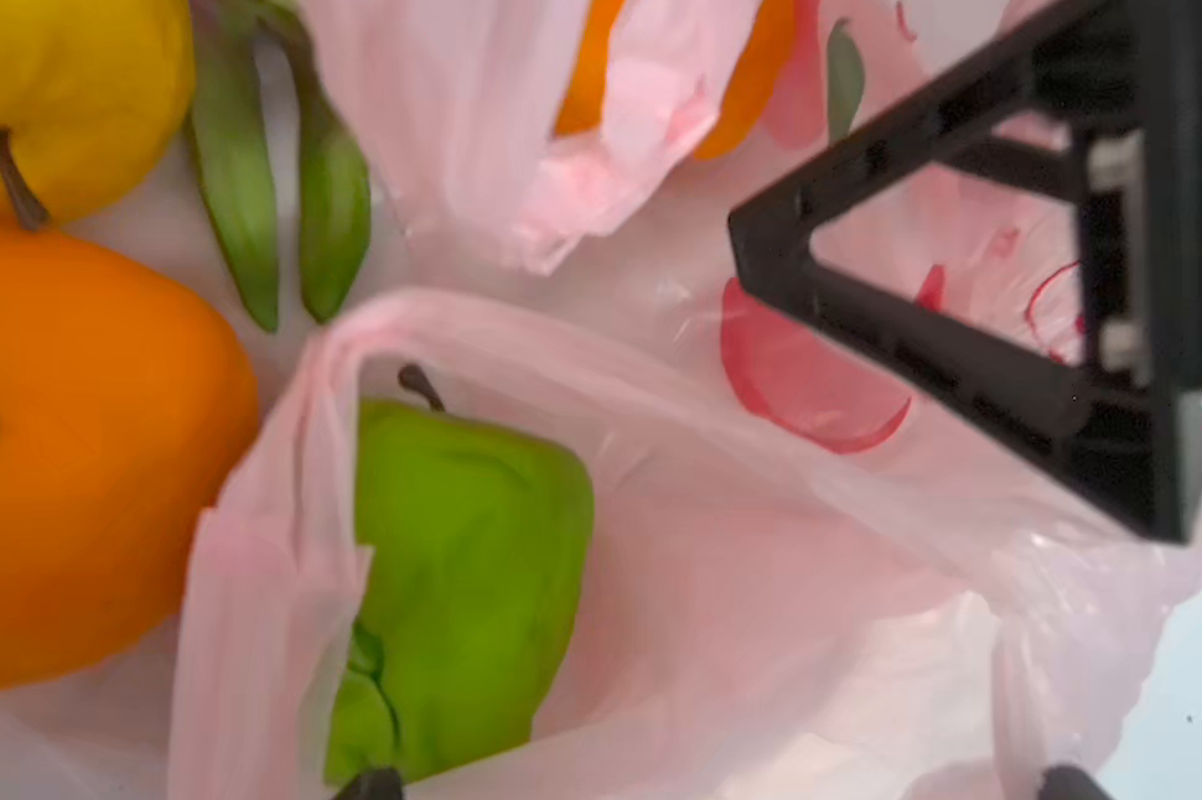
**If the image were rotated a full 360 degrees, which side would the orange @ (x=19, y=394) be on, right or left?
Options: right | left**
left

**Suppose wrapping paper unrolled sideways across the frame reached the green fruit @ (x=473, y=503) first and the orange @ (x=19, y=394) second. Which edge, left or right, did it start at?
Options: left | right**
right

